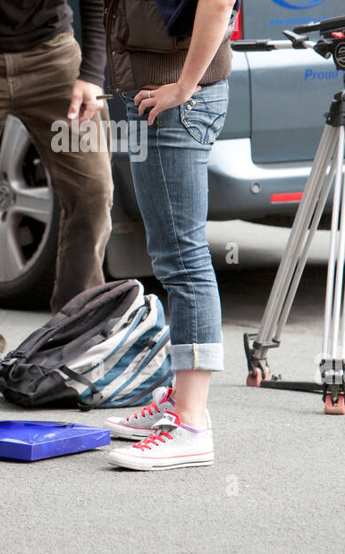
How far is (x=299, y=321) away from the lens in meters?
14.1

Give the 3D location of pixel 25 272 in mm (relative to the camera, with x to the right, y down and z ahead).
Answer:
(-537, -18, 13926)

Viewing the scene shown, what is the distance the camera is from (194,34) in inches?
380

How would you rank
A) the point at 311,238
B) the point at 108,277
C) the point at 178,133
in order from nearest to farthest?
the point at 178,133 → the point at 311,238 → the point at 108,277

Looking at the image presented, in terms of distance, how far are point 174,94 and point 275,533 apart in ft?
4.55

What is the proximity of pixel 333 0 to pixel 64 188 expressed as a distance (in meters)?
1.21

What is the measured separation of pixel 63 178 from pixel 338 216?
1.20 metres

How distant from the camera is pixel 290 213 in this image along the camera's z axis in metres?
13.2

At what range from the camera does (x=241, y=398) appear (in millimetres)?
11723

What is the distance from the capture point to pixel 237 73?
1279 centimetres

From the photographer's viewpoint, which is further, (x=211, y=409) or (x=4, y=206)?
(x=4, y=206)

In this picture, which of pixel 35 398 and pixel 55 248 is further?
pixel 55 248

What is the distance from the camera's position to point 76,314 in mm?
11659

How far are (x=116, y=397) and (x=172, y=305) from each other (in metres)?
1.26

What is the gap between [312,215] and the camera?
11.8m

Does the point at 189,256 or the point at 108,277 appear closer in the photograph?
the point at 189,256

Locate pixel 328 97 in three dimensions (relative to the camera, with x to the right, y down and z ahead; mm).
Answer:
(537, -617, 13126)

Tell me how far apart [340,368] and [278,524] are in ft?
7.29

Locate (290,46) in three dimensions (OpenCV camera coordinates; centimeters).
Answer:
(37, -72, 1192)

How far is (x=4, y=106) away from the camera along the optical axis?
1238cm

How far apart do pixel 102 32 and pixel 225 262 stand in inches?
162

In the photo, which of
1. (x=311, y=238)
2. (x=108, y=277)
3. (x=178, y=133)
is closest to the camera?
(x=178, y=133)

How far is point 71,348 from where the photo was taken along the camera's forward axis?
11513 mm
